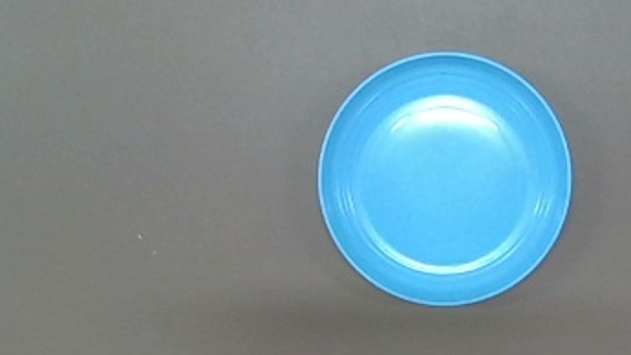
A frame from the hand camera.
For a two-finger grasp, how wide is the blue plate near (445,183)? Give it in centimetres. Use a full sentence.
Answer:
The real width of the blue plate near (445,183) is roughly 20 cm.
Compute the depth of the blue plate near (445,183) in camera coordinates. Give it in centimetres. Use a full sentence.
Answer:
The range from the camera to the blue plate near (445,183) is 57 cm.
